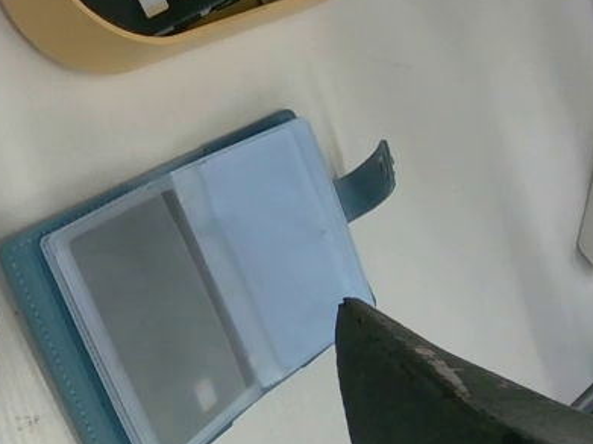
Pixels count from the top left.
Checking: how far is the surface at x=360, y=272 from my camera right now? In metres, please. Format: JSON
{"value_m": 0.308}
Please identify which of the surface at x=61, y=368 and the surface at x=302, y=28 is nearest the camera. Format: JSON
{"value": "surface at x=61, y=368"}
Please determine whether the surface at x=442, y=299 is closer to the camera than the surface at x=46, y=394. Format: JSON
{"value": false}
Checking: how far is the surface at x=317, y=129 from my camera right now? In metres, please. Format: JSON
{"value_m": 0.324}
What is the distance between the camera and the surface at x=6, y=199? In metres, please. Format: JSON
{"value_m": 0.208}
